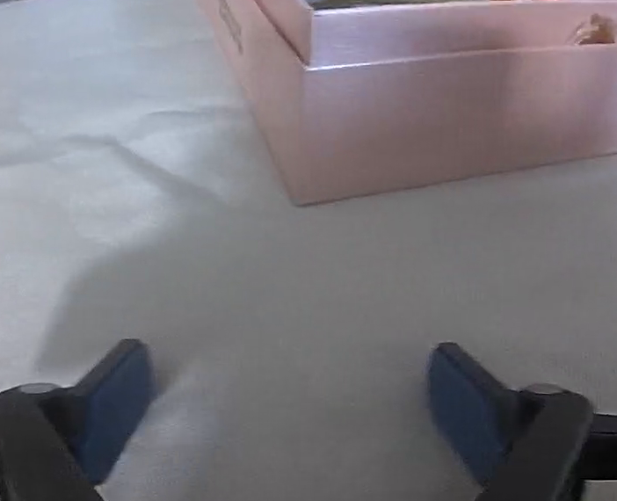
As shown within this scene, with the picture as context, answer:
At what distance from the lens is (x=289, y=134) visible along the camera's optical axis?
208mm

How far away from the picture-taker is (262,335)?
0.570 feet

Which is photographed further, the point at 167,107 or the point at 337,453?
the point at 167,107

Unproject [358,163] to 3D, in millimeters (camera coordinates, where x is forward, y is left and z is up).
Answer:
(210, -16, 28)

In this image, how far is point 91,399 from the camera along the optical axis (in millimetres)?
108

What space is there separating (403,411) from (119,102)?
17.7 cm

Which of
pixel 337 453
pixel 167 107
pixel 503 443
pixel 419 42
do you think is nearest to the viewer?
pixel 503 443

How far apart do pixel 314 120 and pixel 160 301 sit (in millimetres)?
70

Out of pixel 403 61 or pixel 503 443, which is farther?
pixel 403 61

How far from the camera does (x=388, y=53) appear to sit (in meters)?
0.187

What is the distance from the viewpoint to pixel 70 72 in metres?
0.280

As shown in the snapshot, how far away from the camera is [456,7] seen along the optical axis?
18.5 centimetres

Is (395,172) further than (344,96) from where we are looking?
Yes

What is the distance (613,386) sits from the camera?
0.163 meters

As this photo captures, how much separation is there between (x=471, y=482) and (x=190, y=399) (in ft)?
0.230

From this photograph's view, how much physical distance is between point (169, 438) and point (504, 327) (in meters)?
0.095

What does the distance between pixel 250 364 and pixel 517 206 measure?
109 mm

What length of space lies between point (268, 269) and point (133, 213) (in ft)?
0.167

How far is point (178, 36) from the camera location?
0.309m

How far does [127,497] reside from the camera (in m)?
0.136

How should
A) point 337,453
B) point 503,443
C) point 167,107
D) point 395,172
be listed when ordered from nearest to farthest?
point 503,443 → point 337,453 → point 395,172 → point 167,107

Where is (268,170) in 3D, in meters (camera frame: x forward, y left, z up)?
(0.229, 0.014, 0.028)

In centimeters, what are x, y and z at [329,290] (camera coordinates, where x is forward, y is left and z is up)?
(18.7, -0.6, -1.1)
